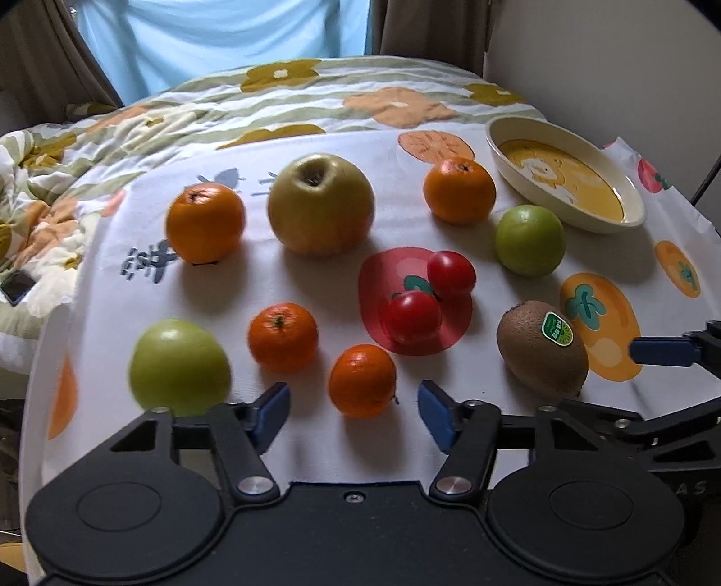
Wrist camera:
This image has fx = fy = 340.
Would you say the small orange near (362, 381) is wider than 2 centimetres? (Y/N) Y
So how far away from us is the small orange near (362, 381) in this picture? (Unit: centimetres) 15.6 centimetres
